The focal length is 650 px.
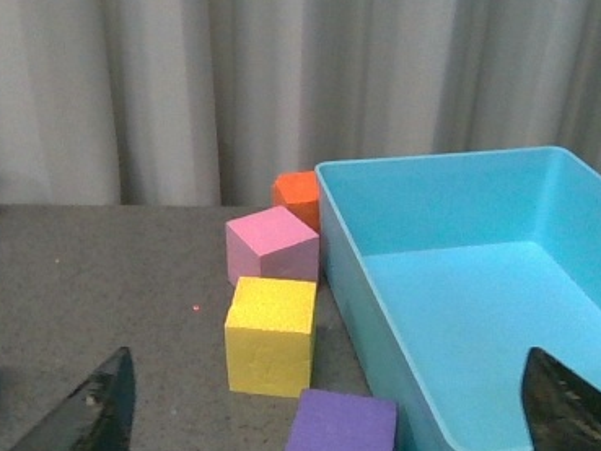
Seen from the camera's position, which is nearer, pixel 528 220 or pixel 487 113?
pixel 528 220

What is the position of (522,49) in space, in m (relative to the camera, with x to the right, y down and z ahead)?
(0.222, -0.177, 0.661)

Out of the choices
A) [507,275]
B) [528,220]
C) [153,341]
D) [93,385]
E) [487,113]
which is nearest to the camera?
[93,385]

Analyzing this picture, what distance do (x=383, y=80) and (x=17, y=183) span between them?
16.31 inches

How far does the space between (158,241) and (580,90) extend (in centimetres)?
45.6

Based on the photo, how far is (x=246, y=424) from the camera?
446 millimetres

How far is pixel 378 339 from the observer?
0.42 m

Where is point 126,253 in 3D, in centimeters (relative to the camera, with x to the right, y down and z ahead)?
(-17.0, 2.7, 62.5)

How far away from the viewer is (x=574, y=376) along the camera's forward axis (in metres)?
0.09

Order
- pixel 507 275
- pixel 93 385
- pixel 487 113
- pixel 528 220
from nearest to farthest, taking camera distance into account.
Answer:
1. pixel 93 385
2. pixel 507 275
3. pixel 528 220
4. pixel 487 113

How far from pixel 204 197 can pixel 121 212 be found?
0.09m

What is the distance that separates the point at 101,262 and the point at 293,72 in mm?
269

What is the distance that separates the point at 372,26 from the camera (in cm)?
67.4

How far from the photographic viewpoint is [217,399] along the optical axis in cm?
46.4

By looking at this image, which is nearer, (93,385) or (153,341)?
(93,385)

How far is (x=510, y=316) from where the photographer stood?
553 mm

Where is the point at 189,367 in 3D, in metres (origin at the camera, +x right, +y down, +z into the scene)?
(-0.085, 0.108, 0.491)

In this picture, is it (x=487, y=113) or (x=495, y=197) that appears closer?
(x=495, y=197)

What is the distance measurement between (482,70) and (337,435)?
461 millimetres

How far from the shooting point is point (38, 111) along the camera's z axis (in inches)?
25.06

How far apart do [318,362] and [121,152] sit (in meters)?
0.35

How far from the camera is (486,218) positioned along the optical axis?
63.6 cm

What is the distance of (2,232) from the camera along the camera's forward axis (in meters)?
0.65
